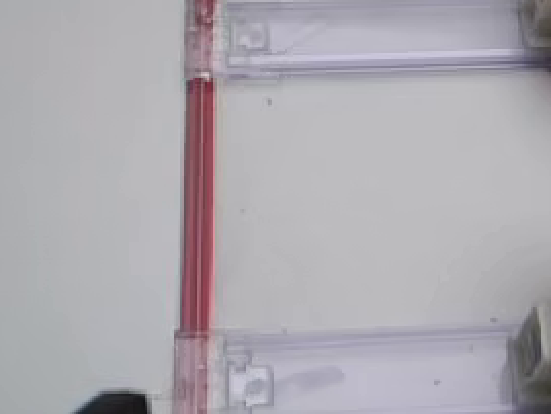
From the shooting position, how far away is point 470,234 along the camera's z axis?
357mm

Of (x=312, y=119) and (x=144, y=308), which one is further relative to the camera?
(x=312, y=119)

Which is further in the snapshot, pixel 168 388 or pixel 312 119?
pixel 312 119

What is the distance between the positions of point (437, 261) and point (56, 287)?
133mm

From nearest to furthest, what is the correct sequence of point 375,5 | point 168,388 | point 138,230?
point 168,388 → point 138,230 → point 375,5

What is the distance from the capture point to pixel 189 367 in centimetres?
34.0

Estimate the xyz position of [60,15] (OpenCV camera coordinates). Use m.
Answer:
(-0.083, -0.075, 0.408)

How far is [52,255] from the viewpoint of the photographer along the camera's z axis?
1.194 ft

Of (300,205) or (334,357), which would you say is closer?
(334,357)

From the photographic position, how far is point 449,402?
1.085ft

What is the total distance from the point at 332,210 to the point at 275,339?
53 millimetres

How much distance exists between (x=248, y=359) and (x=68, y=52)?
14.4 cm

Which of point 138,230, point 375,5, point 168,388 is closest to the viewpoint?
point 168,388

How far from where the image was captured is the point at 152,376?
342 millimetres

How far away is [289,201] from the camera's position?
0.367m

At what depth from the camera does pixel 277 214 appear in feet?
1.198

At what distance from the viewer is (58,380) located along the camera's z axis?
0.344 meters

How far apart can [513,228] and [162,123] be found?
0.447ft

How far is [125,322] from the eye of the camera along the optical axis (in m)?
0.351

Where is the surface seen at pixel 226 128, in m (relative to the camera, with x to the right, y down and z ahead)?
(-0.018, -0.030, 0.382)

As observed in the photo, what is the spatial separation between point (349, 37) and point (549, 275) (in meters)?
0.123

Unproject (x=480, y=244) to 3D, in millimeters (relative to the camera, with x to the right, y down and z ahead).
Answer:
(73, 14, 355)
